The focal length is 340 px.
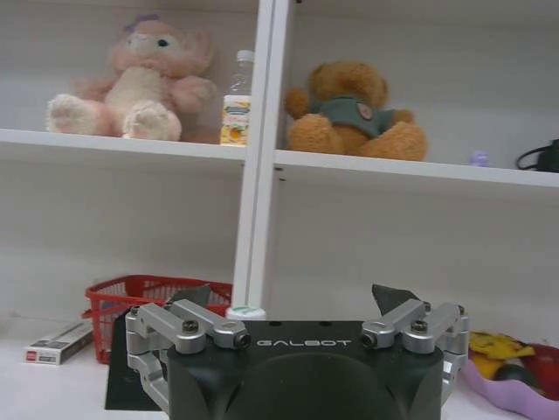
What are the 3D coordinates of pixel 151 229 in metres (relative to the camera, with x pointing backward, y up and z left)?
(-0.704, -0.035, 0.254)

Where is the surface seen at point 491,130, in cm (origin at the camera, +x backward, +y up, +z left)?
(-66.7, 16.1, -42.6)

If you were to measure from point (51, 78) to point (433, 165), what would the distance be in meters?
0.77

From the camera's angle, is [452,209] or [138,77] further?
[452,209]

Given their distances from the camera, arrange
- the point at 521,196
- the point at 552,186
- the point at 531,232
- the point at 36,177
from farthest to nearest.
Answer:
the point at 36,177 → the point at 531,232 → the point at 521,196 → the point at 552,186

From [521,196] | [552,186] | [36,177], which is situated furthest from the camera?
[36,177]

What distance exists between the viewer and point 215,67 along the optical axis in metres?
0.70

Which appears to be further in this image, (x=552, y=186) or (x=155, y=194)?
(x=155, y=194)

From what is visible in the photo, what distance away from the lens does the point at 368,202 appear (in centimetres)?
67.7

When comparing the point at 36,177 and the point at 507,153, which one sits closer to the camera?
the point at 507,153

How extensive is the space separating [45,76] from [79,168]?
212 mm

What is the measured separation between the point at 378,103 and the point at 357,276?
332 millimetres

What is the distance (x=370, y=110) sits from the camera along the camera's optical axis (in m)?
0.58

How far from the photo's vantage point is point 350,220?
0.68 metres

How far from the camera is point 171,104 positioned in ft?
1.94

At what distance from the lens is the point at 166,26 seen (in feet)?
1.99

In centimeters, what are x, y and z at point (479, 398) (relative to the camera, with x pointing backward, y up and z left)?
(-53.5, -29.3, -32.4)

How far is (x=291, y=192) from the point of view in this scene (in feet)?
2.25

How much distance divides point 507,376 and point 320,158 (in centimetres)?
43.2

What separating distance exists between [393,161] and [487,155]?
1.151 ft

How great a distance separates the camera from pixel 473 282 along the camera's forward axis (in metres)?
0.66

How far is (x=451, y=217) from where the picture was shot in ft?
2.18

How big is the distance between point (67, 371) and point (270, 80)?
51.5 cm
